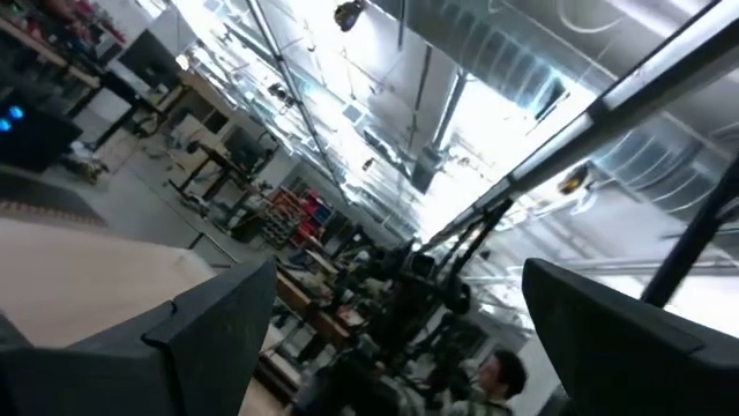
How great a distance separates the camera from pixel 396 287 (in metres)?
0.670

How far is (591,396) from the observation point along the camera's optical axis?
0.262 feet

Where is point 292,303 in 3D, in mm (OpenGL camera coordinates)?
(-365, -426, -1726)

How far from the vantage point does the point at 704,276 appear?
309.7 centimetres

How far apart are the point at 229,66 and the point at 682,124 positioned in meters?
5.270

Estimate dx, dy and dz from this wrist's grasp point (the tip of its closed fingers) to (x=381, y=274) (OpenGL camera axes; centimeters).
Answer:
(0.7, -9.0, -53.4)

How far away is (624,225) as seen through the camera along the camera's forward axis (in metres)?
3.469

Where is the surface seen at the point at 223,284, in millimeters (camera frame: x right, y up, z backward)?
(-33, -16, -83)

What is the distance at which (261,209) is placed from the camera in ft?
17.651

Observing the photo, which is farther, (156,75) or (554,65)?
(156,75)

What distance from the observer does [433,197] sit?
5.421 metres

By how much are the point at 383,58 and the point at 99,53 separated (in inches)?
106.17

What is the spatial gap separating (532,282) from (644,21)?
2.189 m

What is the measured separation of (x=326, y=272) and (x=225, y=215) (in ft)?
11.757

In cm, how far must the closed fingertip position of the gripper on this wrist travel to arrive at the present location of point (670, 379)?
6.3

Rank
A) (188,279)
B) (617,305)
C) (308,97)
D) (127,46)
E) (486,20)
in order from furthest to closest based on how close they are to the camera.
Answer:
(308,97)
(127,46)
(486,20)
(188,279)
(617,305)

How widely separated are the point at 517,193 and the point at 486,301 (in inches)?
99.34

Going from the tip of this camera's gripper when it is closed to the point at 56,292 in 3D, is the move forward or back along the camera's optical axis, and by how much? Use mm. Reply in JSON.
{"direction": "forward", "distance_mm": 148}

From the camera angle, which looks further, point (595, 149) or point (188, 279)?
point (595, 149)

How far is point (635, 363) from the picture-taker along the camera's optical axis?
0.068 m

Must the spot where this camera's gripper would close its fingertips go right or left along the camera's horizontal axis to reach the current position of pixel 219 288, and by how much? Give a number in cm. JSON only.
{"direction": "left", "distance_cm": 4.3}

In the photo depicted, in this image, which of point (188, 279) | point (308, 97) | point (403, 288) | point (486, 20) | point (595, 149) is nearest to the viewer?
point (188, 279)

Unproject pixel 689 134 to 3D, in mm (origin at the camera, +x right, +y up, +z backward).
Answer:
(1796, 430, -2087)

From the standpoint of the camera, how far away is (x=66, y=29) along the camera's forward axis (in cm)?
305.7

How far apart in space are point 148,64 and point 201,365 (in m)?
4.431

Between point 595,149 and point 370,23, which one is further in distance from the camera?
point 370,23

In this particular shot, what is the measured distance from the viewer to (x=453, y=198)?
5.209m
